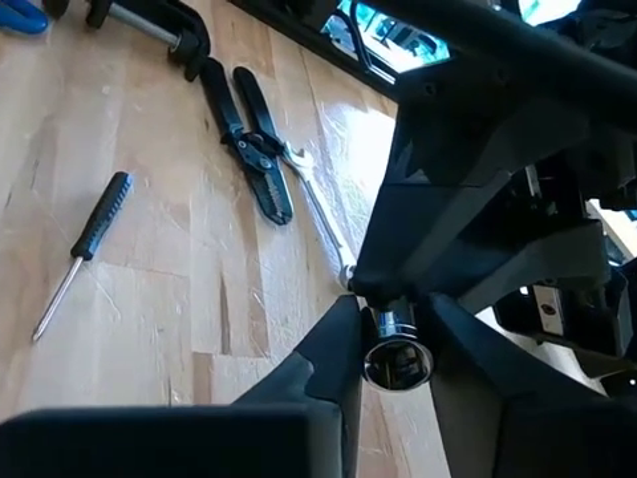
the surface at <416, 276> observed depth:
4.2 inches.
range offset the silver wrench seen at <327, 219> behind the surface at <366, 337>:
9.6 inches.
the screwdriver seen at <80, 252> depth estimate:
8.0 inches.
